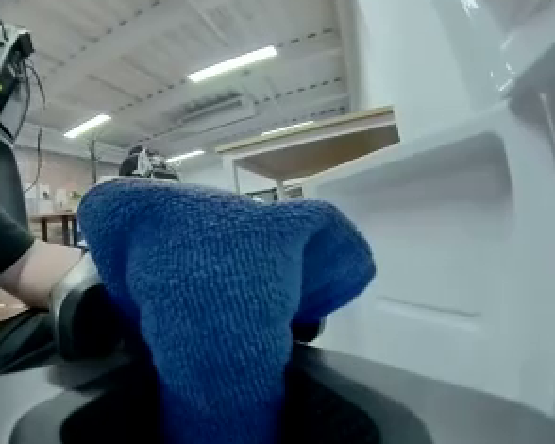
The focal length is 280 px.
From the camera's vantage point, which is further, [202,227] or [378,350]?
[378,350]

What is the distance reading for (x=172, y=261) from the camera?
0.245 ft

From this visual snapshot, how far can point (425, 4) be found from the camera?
33.3 cm

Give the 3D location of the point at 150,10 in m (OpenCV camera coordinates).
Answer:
(-1.373, -2.421, 2.560)

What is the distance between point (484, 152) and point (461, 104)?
0.555 feet

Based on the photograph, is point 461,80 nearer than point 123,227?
No

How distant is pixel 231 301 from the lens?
2.93 inches

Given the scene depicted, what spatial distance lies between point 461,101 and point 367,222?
20.2cm

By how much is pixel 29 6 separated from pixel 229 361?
3874 millimetres

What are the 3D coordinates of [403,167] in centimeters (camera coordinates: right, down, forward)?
(13.2, -5.6, 29.0)

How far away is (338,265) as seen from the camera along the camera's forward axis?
101 mm

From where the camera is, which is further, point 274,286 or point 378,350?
point 378,350

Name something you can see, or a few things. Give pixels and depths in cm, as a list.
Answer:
- cloth [204, 354]: 7.3 cm

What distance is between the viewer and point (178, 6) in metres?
2.498

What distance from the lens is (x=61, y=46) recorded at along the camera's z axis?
2609mm

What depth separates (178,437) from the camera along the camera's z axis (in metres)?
0.074

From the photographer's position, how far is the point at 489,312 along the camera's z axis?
0.771 ft
